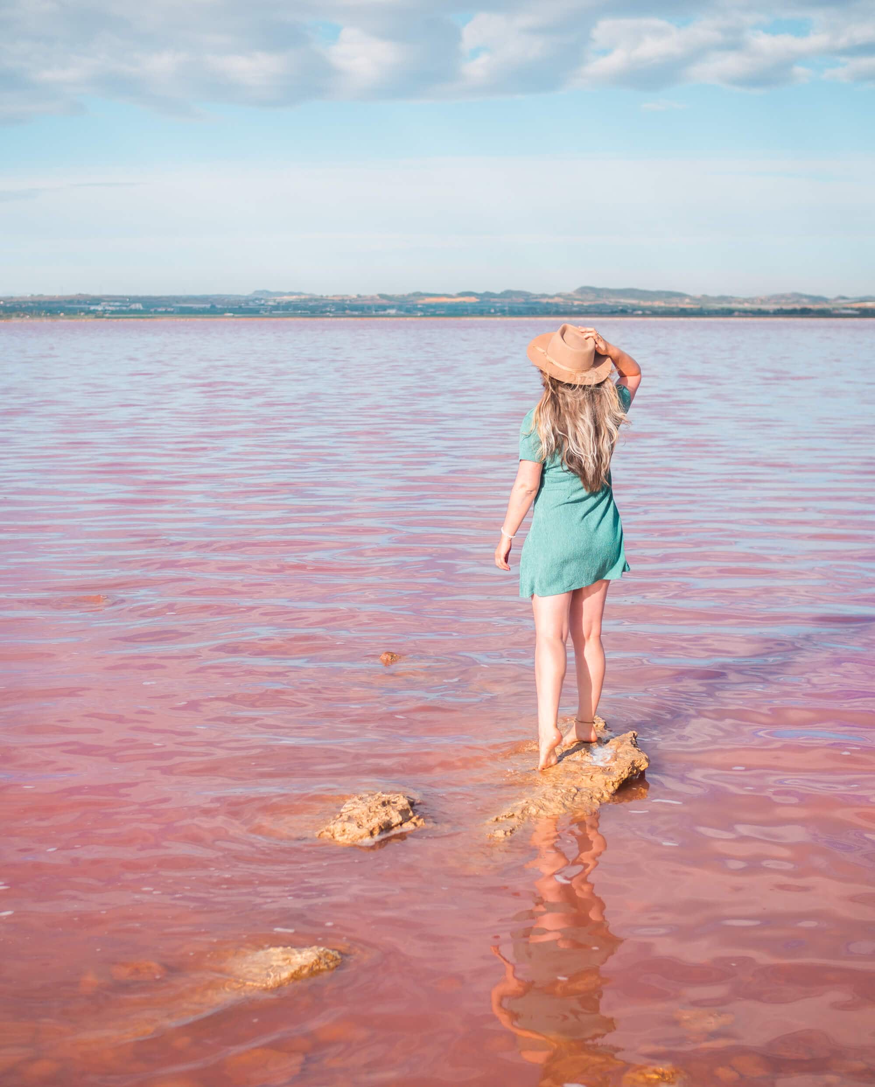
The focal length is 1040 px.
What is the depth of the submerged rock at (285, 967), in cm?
330.7
